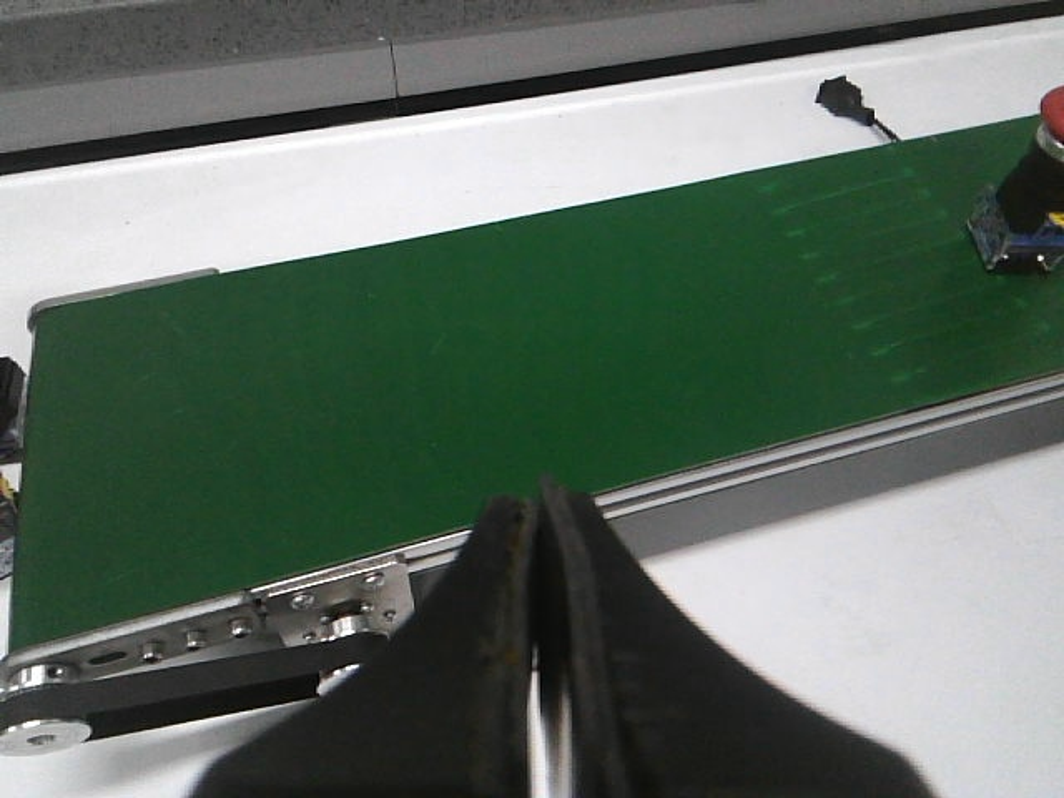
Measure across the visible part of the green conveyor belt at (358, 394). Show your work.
Actual size ~ 40.6 cm
Edges: (23, 481), (968, 238)
Size in the image = sqrt((968 - 23)**2 + (481 - 238)**2) = 976 px
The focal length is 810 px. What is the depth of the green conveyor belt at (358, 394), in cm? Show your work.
Distance = focal length * actual size / size in the image = 810 * 40.6 / 976 = 33.7 cm
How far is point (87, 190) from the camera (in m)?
0.491
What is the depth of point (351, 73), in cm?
51.3
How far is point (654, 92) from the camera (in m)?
0.559
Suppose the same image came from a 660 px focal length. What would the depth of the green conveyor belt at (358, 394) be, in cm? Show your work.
Distance = focal length * actual size / size in the image = 660 * 40.6 / 976 = 27.5 cm
